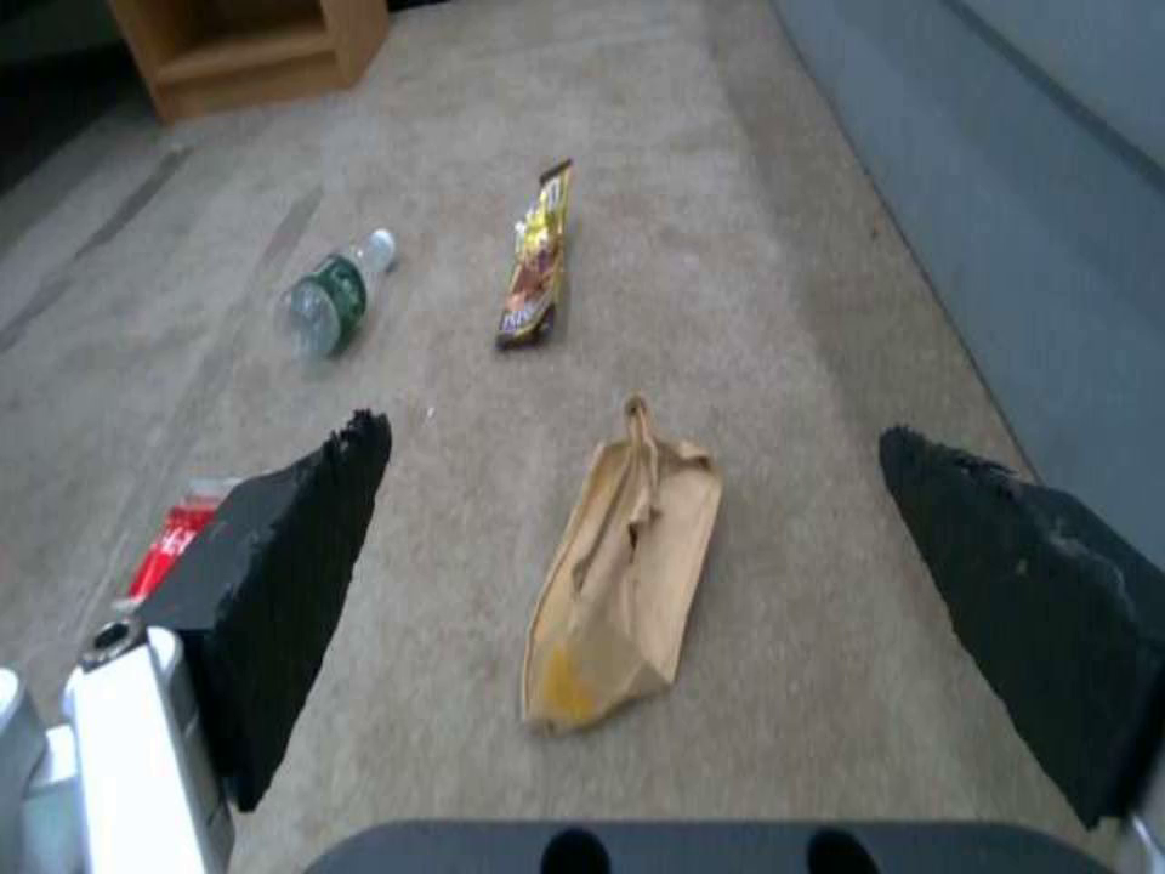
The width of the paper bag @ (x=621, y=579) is 9.8 cm.
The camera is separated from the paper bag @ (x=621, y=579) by 38.4 cm.
